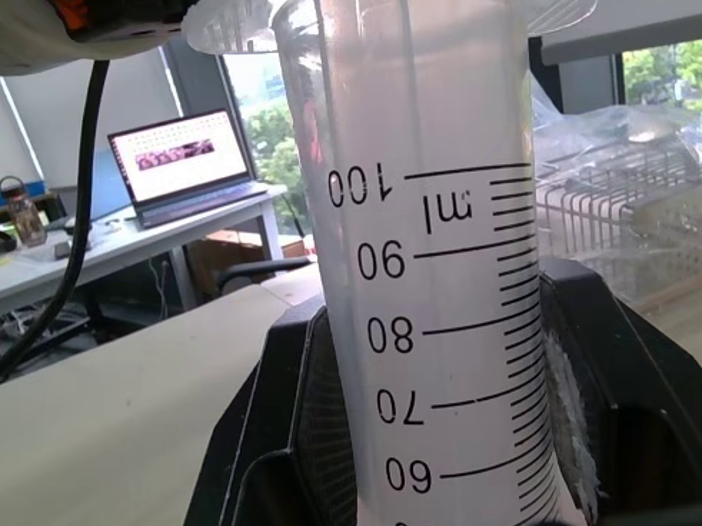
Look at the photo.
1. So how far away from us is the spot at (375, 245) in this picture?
About 7.3 cm.
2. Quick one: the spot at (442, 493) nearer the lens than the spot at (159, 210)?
Yes.
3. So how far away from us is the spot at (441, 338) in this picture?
About 7.3 cm.
